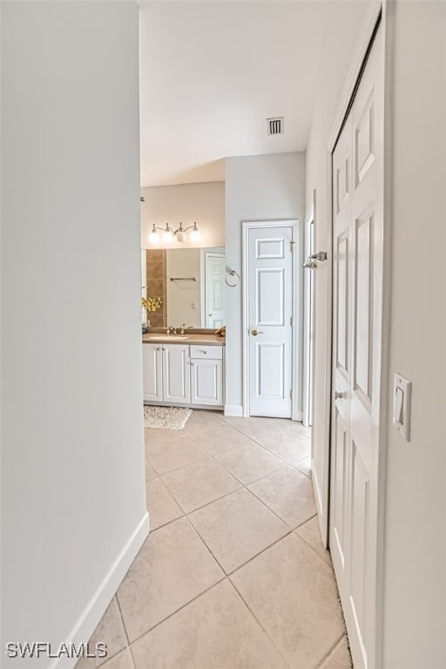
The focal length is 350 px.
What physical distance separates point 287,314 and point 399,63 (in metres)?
2.90

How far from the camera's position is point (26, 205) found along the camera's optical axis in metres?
1.01

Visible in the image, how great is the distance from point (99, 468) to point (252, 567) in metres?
0.92

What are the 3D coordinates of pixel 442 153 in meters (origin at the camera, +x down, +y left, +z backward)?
(-0.30, -0.37, -0.58)

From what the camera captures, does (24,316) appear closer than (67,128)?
Yes

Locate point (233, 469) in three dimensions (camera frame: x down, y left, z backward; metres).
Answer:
(1.04, -0.08, -2.66)

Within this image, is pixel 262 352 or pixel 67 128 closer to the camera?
pixel 67 128

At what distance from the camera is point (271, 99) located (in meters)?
2.53

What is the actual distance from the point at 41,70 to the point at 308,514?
242 cm

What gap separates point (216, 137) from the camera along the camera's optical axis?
3119mm

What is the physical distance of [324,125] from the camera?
1979 mm

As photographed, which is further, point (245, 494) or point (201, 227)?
point (201, 227)

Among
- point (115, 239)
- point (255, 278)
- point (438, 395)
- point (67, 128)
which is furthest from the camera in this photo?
point (255, 278)

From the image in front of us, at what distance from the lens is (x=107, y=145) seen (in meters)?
1.46

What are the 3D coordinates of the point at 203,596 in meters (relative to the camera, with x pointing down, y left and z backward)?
(1.16, 0.09, -1.54)

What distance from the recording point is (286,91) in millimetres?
2420

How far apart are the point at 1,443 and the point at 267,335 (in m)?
2.97

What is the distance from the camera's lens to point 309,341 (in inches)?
136

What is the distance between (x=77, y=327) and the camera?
50.2 inches

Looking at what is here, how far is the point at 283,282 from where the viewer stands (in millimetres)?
3598

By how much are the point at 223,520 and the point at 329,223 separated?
1.78 m

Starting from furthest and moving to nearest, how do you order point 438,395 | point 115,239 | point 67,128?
point 115,239 → point 67,128 → point 438,395

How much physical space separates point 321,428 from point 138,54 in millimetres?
2241
